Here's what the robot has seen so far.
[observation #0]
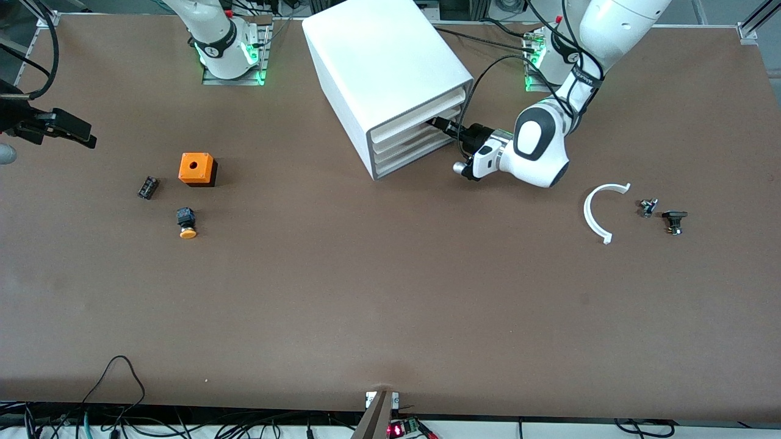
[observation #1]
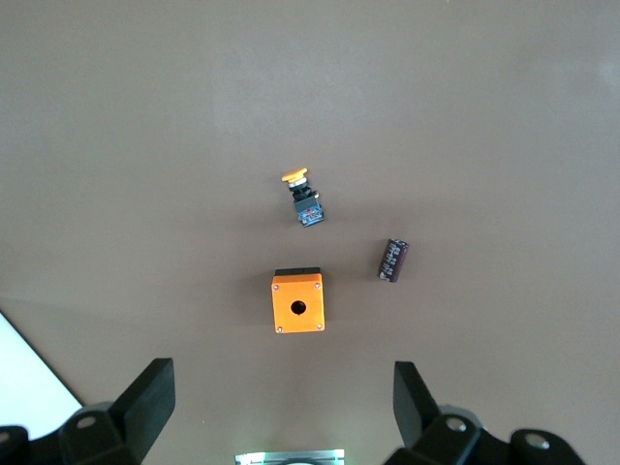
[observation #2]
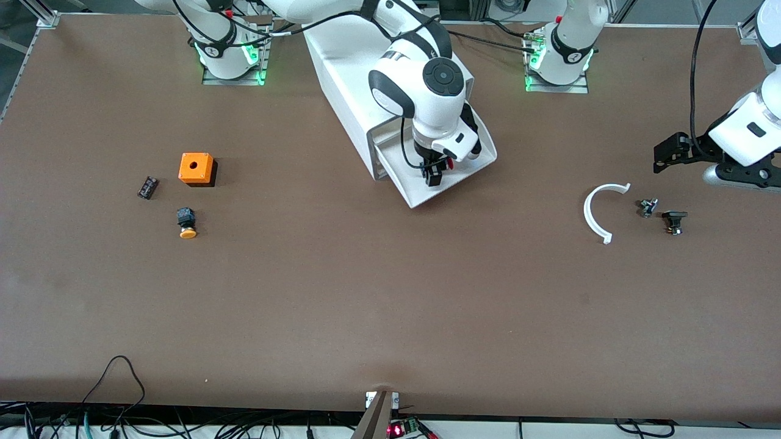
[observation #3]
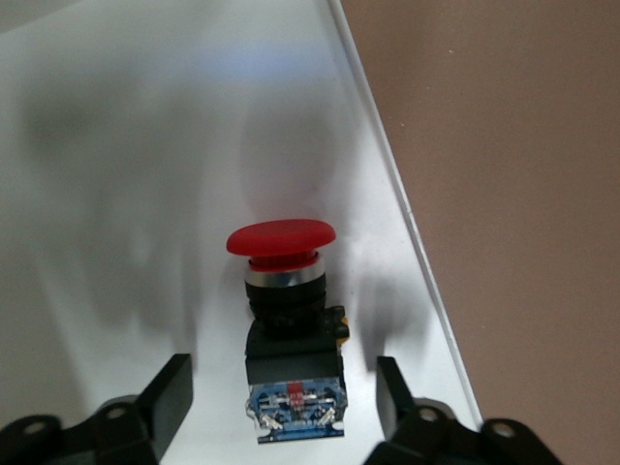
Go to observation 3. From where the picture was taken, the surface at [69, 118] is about 15 centimeters away.
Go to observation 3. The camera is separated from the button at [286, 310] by 13 centimeters.
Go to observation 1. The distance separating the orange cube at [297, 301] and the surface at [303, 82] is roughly 31 centimeters.
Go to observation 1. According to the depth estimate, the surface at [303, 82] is 52 centimeters from the camera.
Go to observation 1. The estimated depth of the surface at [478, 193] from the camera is 56 centimeters.
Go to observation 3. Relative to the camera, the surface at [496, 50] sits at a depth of 16 centimeters.
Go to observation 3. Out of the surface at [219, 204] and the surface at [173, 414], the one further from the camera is the surface at [219, 204].
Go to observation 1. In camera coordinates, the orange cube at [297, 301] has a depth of 55 centimeters.
